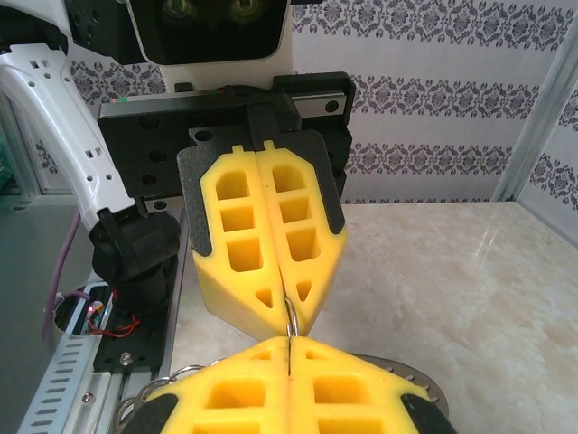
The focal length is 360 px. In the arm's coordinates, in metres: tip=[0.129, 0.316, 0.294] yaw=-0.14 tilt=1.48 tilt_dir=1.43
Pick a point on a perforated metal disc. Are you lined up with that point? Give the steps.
Perforated metal disc: at (416, 375)
Where the gripper would land if lowered straight down: below the picture
Error right in the picture ≈ 0.169 m
Error up in the picture ≈ 0.194 m
Picture right, in the arm's axes = (cos(yaw), sin(yaw)) = (cos(-0.14), sin(-0.14)) = (0.990, -0.140)
Picture up, in the arm's axes = (-sin(yaw), cos(yaw)) = (0.140, 0.990)
Move = error right · picture right + error up · picture up = 0.169 · (0.990, -0.140) + 0.194 · (0.140, 0.990) = (0.194, 0.168) m
New position = tip + move = (0.129, 0.316) + (0.194, 0.168) = (0.323, 0.484) m
Length of the move = √(0.194² + 0.168²) = 0.257 m
Lined up (within 0.02 m)? 0.257 ≥ 0.02, so no
